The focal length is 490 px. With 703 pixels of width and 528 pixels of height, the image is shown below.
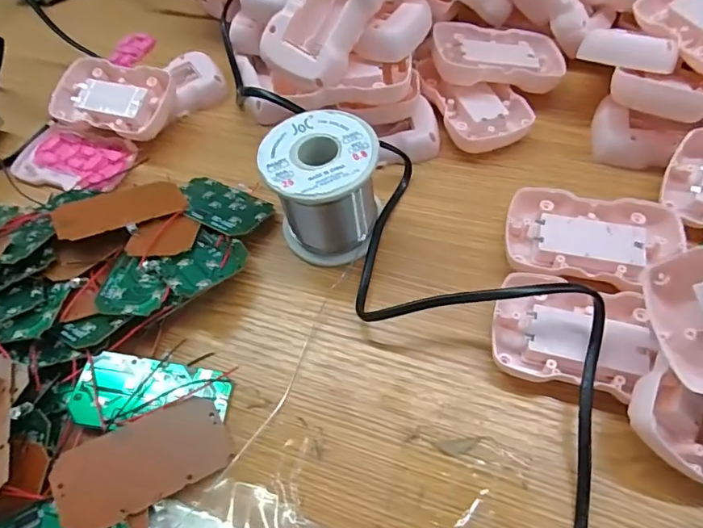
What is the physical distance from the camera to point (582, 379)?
22.4 centimetres

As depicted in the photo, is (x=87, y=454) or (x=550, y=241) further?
(x=550, y=241)

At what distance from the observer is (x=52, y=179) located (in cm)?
36.0

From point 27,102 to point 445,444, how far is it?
45.9 cm

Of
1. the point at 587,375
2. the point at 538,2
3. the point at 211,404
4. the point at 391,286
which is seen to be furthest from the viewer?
the point at 538,2

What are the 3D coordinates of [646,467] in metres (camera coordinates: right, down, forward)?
(0.132, 0.091, 0.219)

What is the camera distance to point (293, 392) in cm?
25.4

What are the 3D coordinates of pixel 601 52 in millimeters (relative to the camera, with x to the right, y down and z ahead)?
(151, -127, 295)

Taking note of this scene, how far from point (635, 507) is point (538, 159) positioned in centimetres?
20.4

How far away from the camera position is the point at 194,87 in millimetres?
370

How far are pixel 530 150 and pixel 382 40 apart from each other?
0.119m

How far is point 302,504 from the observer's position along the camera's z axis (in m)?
0.225

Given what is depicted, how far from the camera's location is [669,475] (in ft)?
0.703

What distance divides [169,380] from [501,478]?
0.169 m

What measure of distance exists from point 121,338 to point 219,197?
0.348 ft

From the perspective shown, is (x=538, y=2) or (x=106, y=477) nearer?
(x=106, y=477)

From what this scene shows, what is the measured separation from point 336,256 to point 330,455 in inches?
4.41

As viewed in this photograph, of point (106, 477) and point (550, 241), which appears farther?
point (550, 241)

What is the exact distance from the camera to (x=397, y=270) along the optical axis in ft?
0.934

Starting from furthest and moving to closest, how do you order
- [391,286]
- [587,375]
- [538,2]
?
[538,2], [391,286], [587,375]

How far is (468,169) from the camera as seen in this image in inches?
12.63

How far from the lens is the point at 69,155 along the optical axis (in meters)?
0.358

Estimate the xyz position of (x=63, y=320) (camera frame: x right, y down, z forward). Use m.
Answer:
(-0.156, 0.031, 0.267)
